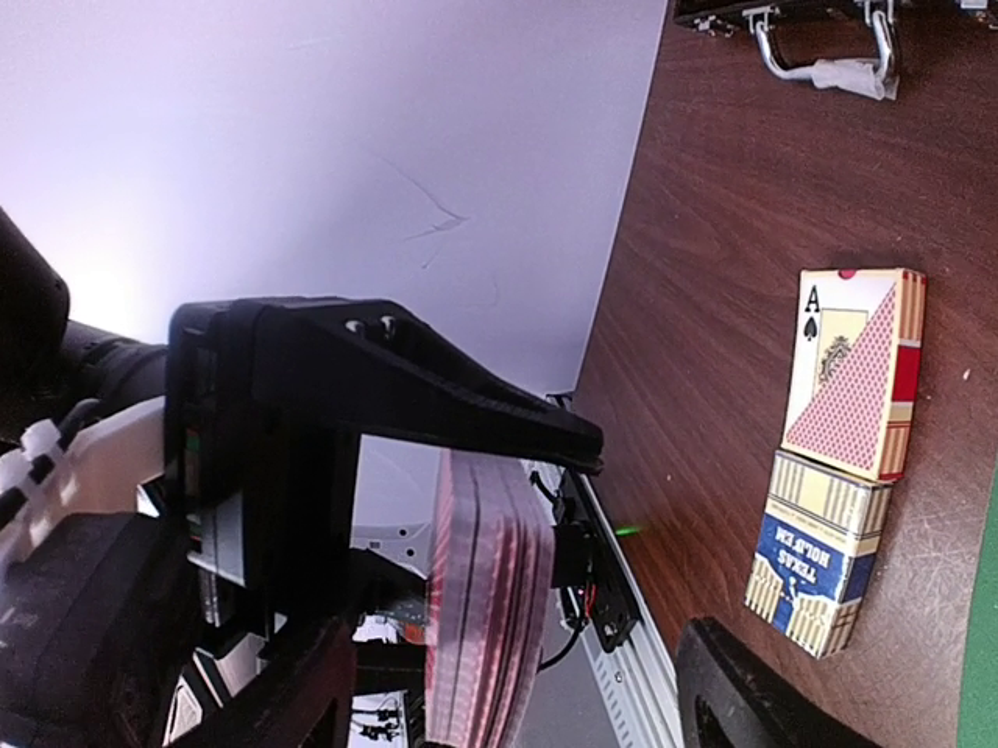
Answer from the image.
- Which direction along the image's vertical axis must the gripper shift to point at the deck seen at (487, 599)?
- up
